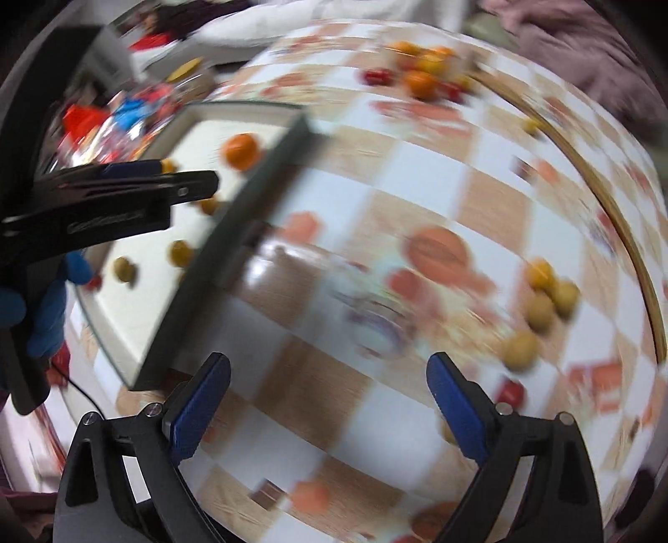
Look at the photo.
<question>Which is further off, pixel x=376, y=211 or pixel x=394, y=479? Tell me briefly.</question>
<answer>Between pixel x=376, y=211 and pixel x=394, y=479, the more distant from the lens is pixel x=376, y=211.</answer>
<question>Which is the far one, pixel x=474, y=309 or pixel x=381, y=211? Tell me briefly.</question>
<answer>Between pixel x=474, y=309 and pixel x=381, y=211, the object deeper in the scene is pixel x=381, y=211.</answer>
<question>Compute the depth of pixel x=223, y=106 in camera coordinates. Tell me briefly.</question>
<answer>The distance from the camera to pixel x=223, y=106 is 23.8 cm.</answer>
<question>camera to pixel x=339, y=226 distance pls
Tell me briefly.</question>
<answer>The z-distance from the camera to pixel x=339, y=226 is 19.2 cm.</answer>
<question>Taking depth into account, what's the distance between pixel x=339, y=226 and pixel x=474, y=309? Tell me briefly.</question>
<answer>A string stretched from pixel x=339, y=226 to pixel x=474, y=309 would measure 11.6 cm.</answer>
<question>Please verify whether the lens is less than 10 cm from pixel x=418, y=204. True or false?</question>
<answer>false</answer>
